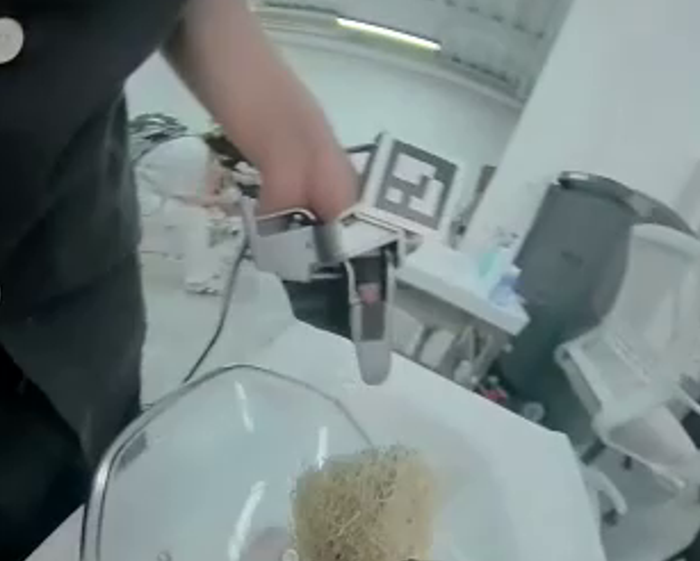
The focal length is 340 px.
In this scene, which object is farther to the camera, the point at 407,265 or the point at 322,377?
the point at 407,265

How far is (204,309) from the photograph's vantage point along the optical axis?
1.911m

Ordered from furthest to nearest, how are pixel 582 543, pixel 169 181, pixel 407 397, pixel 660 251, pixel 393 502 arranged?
pixel 169 181, pixel 660 251, pixel 407 397, pixel 582 543, pixel 393 502

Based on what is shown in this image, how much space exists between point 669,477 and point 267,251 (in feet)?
3.681

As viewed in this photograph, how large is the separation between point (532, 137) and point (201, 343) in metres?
1.913

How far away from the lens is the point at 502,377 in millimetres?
1375

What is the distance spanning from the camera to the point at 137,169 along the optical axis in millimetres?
1766

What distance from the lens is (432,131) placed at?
15.964 ft

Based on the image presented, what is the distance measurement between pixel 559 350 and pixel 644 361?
378 millimetres

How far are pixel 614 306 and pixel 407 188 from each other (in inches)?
44.55

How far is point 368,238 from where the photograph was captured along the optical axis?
24.7cm

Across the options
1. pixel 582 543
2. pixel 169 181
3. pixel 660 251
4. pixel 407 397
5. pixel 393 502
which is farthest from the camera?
pixel 169 181

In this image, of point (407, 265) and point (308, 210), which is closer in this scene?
point (308, 210)

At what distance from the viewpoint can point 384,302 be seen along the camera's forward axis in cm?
26.4

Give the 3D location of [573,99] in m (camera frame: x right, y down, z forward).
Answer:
(1.037, -0.933, 1.509)

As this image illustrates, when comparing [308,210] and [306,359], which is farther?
[306,359]

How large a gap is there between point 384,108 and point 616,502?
5279mm

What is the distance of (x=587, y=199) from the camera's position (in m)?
1.265

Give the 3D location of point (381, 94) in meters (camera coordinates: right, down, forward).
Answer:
(0.439, -2.691, 5.001)

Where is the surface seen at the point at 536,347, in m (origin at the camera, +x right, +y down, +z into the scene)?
(0.757, 0.238, 1.281)

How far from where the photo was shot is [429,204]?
0.812ft

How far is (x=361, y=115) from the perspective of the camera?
516.0 centimetres

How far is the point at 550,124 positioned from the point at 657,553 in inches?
75.93
